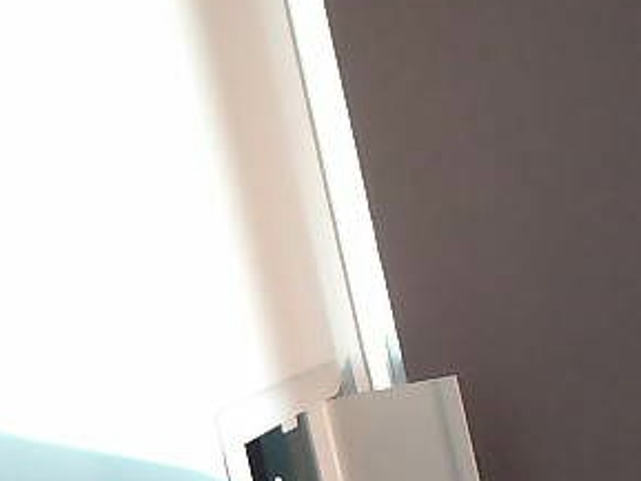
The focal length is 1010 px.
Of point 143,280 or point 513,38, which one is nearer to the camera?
point 143,280

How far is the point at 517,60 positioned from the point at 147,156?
0.573 ft

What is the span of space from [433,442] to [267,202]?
0.407ft

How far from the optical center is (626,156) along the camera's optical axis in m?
0.421

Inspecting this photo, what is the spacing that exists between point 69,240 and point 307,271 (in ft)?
0.580

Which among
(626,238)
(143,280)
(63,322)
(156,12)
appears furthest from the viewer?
(626,238)

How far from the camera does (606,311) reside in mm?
428

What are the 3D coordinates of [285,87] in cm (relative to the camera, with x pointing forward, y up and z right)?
(48.2, 7.2, -1.7)

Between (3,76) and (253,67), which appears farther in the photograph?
(253,67)

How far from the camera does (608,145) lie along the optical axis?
424 millimetres

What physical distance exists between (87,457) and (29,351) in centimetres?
3.5

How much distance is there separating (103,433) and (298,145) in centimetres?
23.0

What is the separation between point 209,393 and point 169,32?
137 millimetres

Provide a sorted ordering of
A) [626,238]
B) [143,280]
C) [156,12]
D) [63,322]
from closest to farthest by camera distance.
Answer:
[63,322]
[143,280]
[156,12]
[626,238]

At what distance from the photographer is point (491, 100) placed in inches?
17.38

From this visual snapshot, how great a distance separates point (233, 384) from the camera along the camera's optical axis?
0.361 m

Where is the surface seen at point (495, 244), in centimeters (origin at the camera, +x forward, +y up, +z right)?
(44.5, -0.2, 7.5)

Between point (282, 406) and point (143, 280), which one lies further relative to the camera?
point (282, 406)

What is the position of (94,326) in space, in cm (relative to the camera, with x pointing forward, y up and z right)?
(28.8, -2.5, -6.6)

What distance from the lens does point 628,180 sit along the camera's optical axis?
0.421m

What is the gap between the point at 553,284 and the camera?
0.436m

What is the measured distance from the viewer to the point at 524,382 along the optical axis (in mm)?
444

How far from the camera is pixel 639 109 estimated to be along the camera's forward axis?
0.418 m
